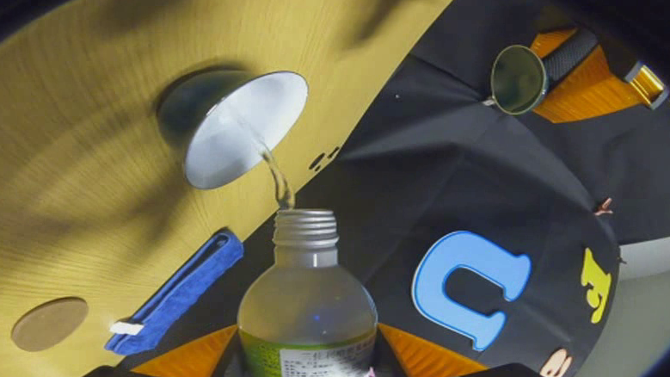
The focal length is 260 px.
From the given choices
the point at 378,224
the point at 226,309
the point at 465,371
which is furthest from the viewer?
the point at 378,224

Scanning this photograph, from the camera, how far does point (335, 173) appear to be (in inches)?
24.77

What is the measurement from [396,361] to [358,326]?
0.027 metres

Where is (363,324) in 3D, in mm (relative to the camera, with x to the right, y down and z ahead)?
(14, 65, 97)

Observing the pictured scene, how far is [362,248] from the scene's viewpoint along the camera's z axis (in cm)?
50.7

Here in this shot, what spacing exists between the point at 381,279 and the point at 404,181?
0.280 meters

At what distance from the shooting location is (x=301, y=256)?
106mm

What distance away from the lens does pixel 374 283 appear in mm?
461

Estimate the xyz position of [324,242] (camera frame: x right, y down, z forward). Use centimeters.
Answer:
(-0.4, 2.6, 11.0)

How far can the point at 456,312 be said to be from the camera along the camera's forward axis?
1.365 ft

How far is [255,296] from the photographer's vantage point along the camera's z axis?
9.9 centimetres

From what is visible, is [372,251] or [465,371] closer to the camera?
[465,371]

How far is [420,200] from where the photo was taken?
1.956 ft

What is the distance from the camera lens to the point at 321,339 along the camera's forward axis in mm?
84

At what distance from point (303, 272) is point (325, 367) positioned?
0.158 ft

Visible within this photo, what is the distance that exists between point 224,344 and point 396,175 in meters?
0.588

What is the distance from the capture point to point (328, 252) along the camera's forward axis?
0.111m

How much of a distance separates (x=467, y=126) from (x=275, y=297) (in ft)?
2.147

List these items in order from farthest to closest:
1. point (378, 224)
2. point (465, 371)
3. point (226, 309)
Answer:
1. point (378, 224)
2. point (226, 309)
3. point (465, 371)

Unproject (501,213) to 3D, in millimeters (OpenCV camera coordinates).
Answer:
(428, 41, 553)

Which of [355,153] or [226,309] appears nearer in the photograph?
[226,309]

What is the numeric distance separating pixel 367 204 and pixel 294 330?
498 mm

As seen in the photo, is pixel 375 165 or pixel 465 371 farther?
pixel 375 165
